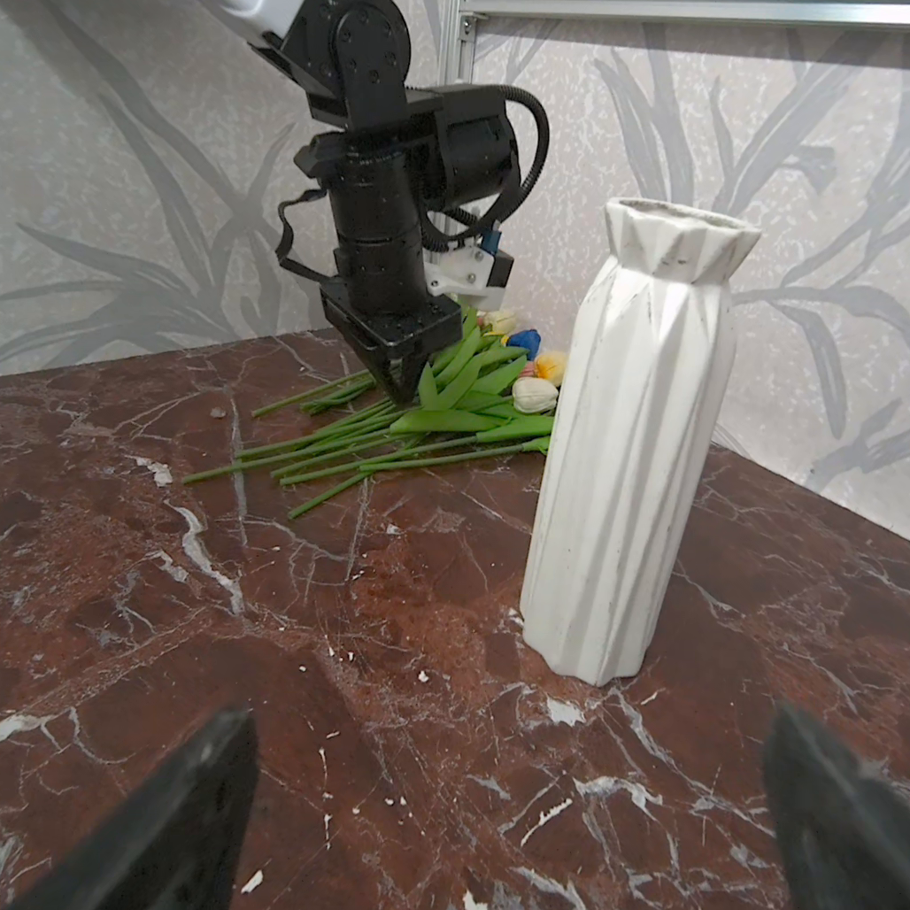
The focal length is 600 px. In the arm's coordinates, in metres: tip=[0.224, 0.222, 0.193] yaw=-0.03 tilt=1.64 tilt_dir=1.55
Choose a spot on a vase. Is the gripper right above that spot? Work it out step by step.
Vase: pixel (632, 456)
Where the gripper would land: below the picture
Offset right in the picture ≈ 0.073 m
Offset up in the picture ≈ 0.188 m
Picture right, in the arm's axes = (cos(yaw), sin(yaw)) = (cos(-0.03), sin(-0.03)) = (1.000, -0.030)
Picture up, in the arm's axes = (-sin(yaw), cos(yaw)) = (0.030, 1.000)
Move = offset right × picture right + offset up × picture up = 0.073 × (1.000, -0.030) + 0.188 × (0.030, 1.000) = (0.079, 0.186) m
Goal = tip + move = (0.224, 0.222) + (0.079, 0.186) = (0.303, 0.408) m
Distance to move = √(0.079² + 0.186²) = 0.202 m
Lined up (within 0.02 m)? 0.202 ≥ 0.02, so no
